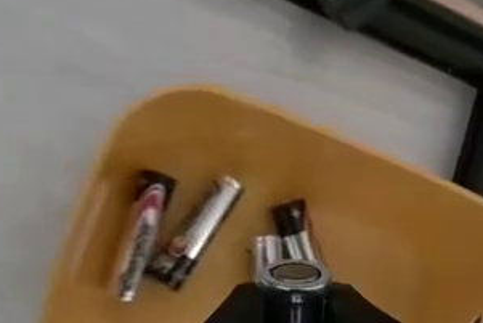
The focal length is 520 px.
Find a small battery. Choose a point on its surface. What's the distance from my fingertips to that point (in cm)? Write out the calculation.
Where the fingertips would meet: at (290, 304), depth ≈ 10.9 cm
Small battery: at (172, 267), depth ≈ 19.1 cm
Forward = object depth - fingertip depth = 19.1 - 10.9 = 8.2 cm
Right of the fingertips ≈ -3.5 cm
Down from the fingertips ≈ 0.0 cm
Straight-line distance = sqrt(forward^2 + right^2 + down^2) = sqrt(8.2^2 + (-3.5)^2 + 0.0^2) = 8.9 cm
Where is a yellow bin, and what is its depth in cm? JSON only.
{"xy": [429, 248], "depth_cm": 20.6}
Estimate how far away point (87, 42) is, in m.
0.204
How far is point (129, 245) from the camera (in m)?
0.188
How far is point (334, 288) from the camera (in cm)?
10.1
